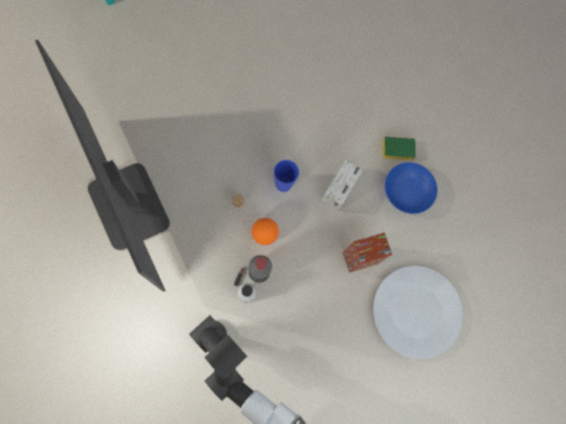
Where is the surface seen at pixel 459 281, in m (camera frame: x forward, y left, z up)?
(1.541, -0.514, -0.202)

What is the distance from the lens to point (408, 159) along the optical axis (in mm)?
1618

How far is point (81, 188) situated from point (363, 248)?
809 millimetres

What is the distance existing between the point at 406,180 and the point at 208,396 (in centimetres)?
83.4

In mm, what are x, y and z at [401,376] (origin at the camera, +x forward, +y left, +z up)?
(1461, -325, -454)

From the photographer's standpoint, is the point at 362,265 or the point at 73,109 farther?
the point at 362,265

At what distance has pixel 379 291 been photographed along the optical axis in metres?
1.50

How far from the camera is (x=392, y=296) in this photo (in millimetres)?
1509

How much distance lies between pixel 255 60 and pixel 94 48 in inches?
19.20

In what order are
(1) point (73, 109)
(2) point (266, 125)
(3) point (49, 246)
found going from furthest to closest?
(2) point (266, 125) > (3) point (49, 246) > (1) point (73, 109)

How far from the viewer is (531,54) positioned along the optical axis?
175.4cm

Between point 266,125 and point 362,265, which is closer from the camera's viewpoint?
point 362,265

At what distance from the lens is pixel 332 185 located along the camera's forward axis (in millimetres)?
1504

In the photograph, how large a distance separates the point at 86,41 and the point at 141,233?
0.63m

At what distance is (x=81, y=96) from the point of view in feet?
5.25

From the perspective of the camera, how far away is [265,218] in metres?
1.49

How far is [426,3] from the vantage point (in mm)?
1773
